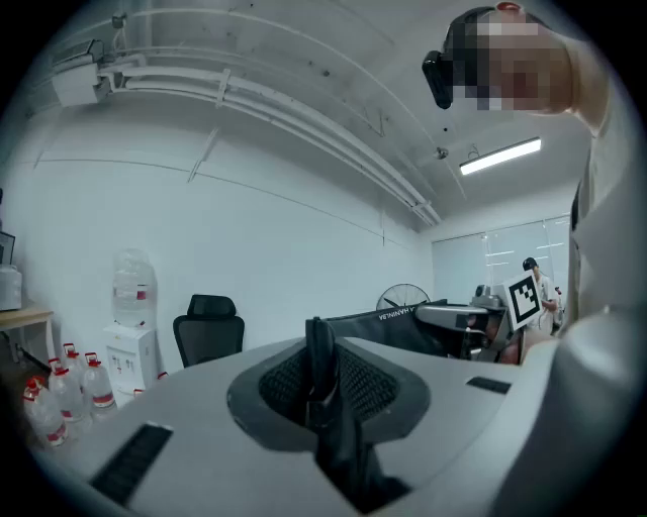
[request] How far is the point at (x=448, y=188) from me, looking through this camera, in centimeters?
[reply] 273.3 cm
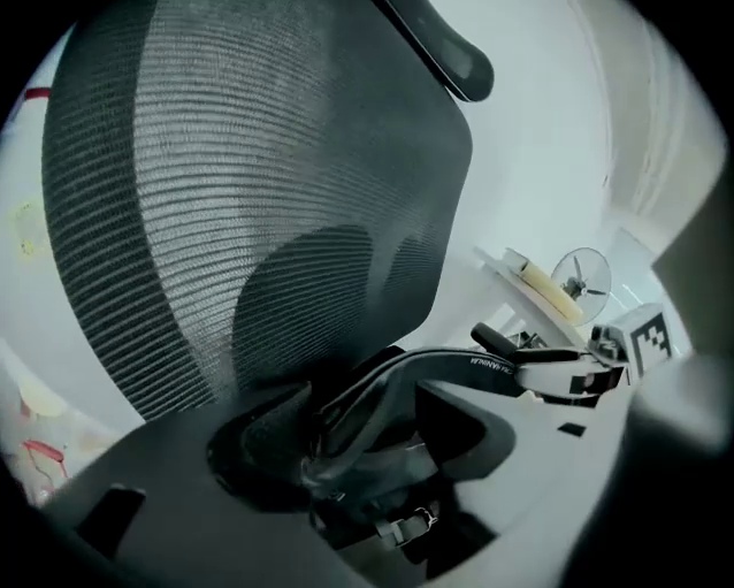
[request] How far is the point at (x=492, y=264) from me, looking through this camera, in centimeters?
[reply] 45.2 cm
